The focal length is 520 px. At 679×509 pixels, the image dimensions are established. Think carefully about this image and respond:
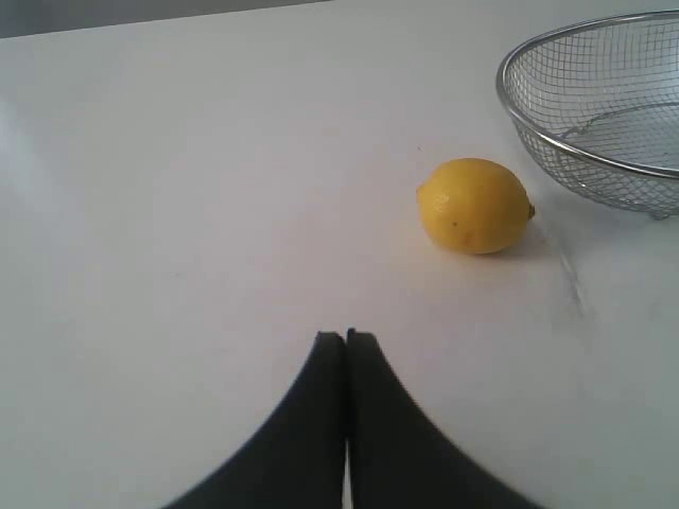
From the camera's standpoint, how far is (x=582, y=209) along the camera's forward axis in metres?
0.34

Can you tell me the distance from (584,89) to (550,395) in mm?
275

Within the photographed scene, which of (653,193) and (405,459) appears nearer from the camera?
(405,459)

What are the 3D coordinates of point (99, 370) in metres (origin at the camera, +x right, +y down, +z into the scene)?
(-0.120, 0.070, 0.265)

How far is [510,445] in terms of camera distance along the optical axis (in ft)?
0.74

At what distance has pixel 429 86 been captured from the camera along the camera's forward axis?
478 millimetres

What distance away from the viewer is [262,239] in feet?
1.10

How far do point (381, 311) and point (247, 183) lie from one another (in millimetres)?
154

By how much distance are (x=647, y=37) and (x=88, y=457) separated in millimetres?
471

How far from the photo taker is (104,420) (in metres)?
0.24

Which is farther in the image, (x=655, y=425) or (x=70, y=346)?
(x=70, y=346)

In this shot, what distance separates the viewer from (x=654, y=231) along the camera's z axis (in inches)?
12.68

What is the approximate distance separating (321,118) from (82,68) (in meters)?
0.29

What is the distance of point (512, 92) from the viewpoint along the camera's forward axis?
1.194ft

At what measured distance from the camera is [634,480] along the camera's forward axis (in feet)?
0.69

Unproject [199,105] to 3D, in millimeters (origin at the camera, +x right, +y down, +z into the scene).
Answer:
(-126, -115, 479)

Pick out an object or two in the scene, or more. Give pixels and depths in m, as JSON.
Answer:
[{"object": "basket", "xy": [553, 153], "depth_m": 0.304}, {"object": "lemon", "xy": [473, 205], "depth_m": 0.279}]

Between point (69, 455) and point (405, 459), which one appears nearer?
point (405, 459)
